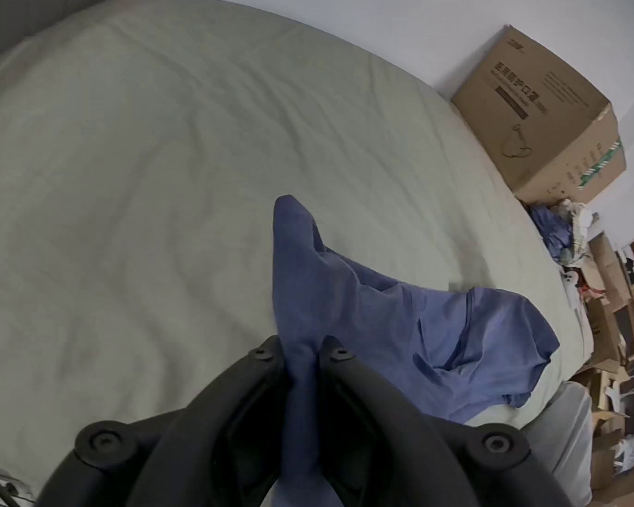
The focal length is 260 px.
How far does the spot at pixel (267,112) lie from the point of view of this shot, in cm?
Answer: Somewhere near 33.4 cm.
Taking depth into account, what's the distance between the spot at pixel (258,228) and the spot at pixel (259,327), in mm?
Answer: My estimate is 95 mm.
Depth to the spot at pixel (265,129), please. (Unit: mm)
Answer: The camera is 316 mm from the spot at pixel (265,129).
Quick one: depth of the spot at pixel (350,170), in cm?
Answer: The spot at pixel (350,170) sits about 34.7 cm away.
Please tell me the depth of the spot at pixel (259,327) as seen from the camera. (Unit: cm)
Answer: The depth is 20.4 cm.
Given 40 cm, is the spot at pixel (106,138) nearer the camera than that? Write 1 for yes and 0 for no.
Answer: 1
